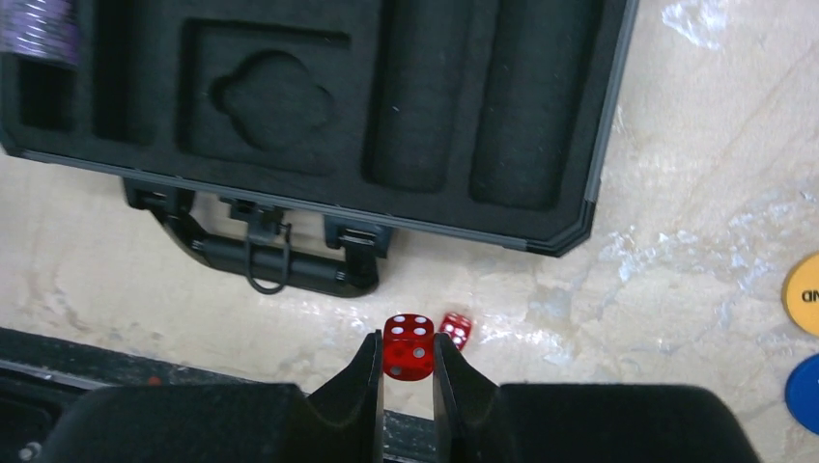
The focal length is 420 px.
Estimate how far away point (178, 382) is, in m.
0.30
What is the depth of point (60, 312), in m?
0.32
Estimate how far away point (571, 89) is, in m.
0.20
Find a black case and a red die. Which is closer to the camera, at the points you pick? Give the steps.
Black case: pixel (382, 113), depth ≈ 21.3 cm
Red die: pixel (408, 328), depth ≈ 14.6 cm
Comparison: 14.6 < 21.3
Closer: red die
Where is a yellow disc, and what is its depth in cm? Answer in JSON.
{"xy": [800, 293], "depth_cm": 21.5}
